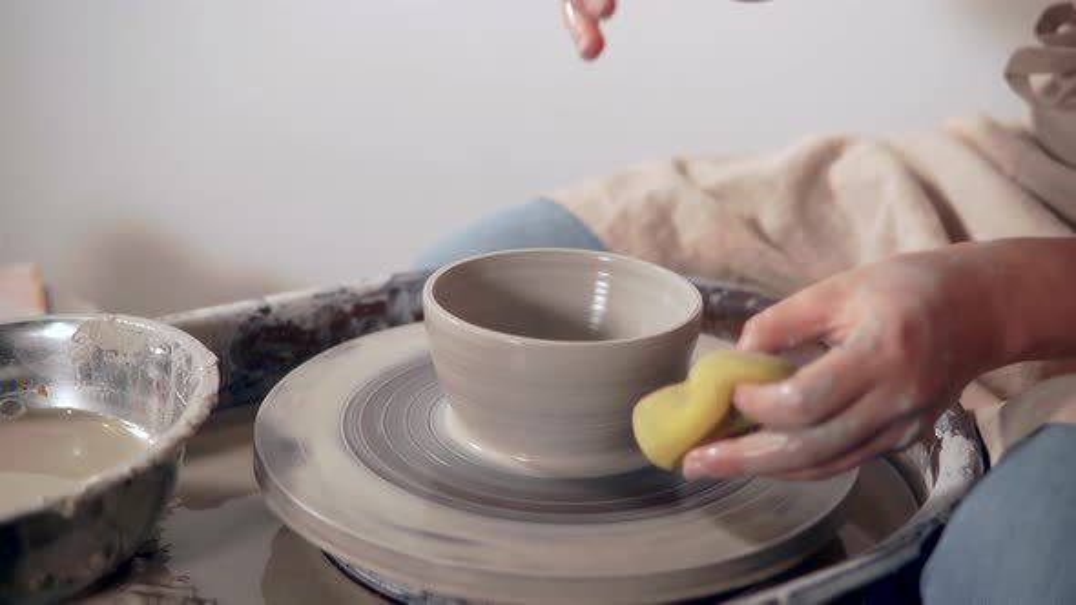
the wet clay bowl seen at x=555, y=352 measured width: 132mm
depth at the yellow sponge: 708mm
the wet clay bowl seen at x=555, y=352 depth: 764mm
